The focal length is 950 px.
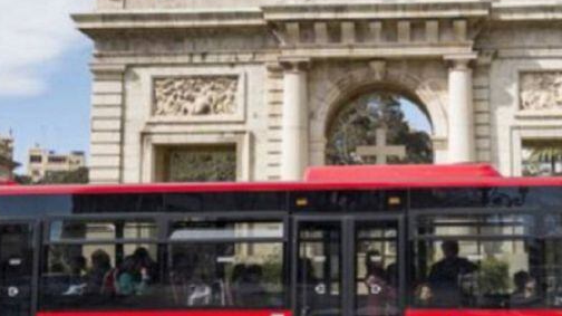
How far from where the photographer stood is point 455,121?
2381 cm

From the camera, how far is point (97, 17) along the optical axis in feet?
84.6

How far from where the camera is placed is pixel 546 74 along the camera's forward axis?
24.1 metres

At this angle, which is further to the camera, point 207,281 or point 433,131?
point 433,131

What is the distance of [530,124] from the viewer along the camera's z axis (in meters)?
24.0

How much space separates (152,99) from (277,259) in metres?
14.9

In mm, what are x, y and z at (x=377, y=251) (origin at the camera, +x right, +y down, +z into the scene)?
(1156, 1123, 11349)

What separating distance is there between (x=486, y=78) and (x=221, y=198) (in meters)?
14.1

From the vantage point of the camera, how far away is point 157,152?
26.1 meters

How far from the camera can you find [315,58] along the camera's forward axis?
24548 mm

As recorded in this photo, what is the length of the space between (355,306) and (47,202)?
4091 mm

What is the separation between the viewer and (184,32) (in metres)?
25.6

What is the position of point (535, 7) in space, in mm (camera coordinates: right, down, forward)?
(6552, -3884, 23790)

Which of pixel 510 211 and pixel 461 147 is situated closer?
pixel 510 211

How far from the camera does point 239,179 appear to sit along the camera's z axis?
2540cm

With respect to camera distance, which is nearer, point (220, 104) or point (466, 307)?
point (466, 307)

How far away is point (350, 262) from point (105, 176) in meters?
15.6

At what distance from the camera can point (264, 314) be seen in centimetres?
1156

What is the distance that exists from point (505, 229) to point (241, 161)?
14.8m

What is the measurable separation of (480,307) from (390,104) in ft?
161

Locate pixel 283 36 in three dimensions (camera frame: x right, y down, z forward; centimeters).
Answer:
(8, -316, 2471)
